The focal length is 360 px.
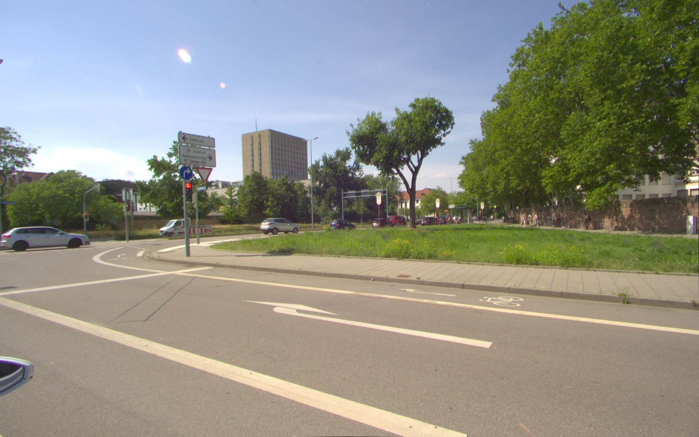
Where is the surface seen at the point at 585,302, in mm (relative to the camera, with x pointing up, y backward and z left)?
(-1453, -6989, -4614)

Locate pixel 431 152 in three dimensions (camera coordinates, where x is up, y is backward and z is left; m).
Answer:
(5.92, -30.18, -6.93)

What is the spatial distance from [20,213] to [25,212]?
609 millimetres

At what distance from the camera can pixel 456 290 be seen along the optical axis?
323 inches

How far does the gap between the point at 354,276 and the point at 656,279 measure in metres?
7.17

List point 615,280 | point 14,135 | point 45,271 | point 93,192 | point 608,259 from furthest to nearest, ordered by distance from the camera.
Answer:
point 14,135
point 93,192
point 45,271
point 608,259
point 615,280

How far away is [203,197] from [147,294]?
179 feet

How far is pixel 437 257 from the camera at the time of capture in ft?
39.6

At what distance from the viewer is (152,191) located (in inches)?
2260

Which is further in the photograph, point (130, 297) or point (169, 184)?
point (169, 184)

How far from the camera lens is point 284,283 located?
9.48 metres

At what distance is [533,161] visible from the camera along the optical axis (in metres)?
33.5

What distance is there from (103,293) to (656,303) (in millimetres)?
11274

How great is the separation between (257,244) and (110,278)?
8363 mm

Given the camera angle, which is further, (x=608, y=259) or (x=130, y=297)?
(x=608, y=259)

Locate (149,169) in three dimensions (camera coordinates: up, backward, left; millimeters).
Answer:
(8337, -55333, 31022)

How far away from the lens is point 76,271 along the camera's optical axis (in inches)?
477

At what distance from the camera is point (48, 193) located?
40560 millimetres

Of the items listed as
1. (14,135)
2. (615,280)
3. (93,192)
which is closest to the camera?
(615,280)

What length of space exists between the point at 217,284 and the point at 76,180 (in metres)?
45.8

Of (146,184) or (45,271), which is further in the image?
(146,184)

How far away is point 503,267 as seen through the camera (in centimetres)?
1047

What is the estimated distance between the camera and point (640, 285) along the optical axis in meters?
7.74
